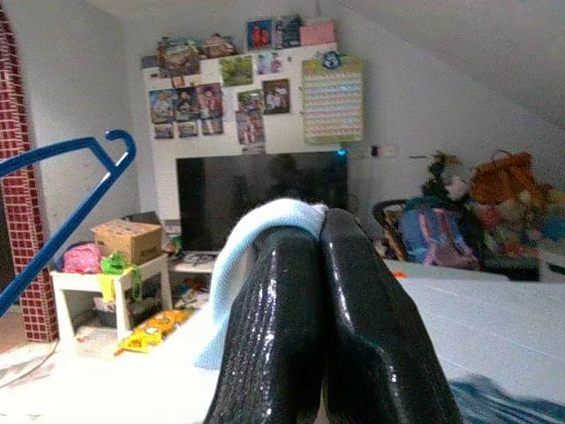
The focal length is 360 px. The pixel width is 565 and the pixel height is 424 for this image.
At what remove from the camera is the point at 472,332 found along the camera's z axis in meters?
0.521

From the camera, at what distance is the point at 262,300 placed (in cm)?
6.2

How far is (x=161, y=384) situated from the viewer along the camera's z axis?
1.420ft

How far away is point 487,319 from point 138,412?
51.0 centimetres

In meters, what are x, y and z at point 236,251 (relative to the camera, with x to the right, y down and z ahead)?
(-0.012, 0.011, 0.093)

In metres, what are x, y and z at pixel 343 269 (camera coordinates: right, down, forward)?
(0.012, 0.012, 0.068)

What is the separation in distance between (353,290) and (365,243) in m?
0.016

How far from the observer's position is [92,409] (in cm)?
39.2

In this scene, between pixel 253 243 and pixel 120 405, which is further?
pixel 120 405

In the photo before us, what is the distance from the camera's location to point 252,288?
6.6 cm

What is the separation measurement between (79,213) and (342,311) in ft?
0.936

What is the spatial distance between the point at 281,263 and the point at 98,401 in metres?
0.449

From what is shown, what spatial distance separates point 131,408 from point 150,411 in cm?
2.2

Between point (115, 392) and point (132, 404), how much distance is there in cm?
3.6

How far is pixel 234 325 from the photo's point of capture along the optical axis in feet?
0.209

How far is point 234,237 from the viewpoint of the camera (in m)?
0.095

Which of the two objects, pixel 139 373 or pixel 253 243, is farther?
pixel 139 373

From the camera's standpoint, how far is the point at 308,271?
0.221ft

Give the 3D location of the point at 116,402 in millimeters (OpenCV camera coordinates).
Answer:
(-186, 218, 404)

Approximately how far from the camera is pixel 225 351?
0.205 ft
